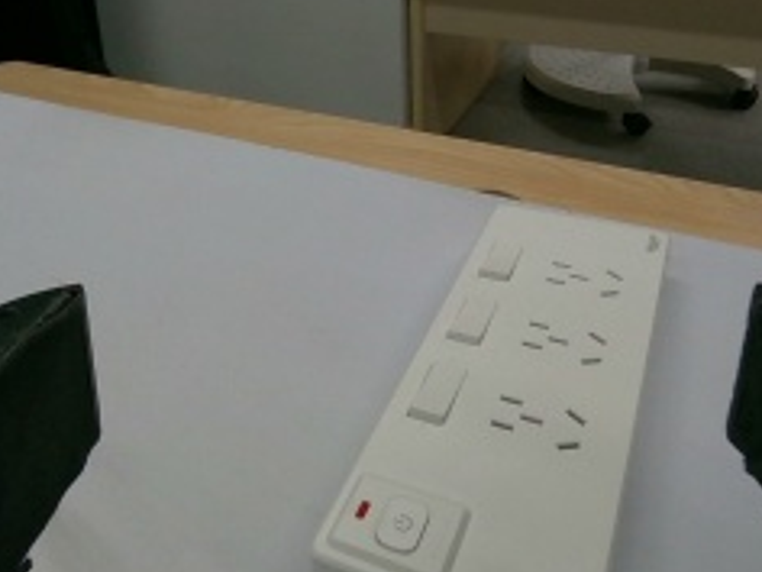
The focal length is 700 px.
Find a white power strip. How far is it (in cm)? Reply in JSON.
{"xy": [463, 541], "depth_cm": 21.5}
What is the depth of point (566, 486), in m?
0.228
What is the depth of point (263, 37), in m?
1.684
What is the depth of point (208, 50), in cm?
177.1
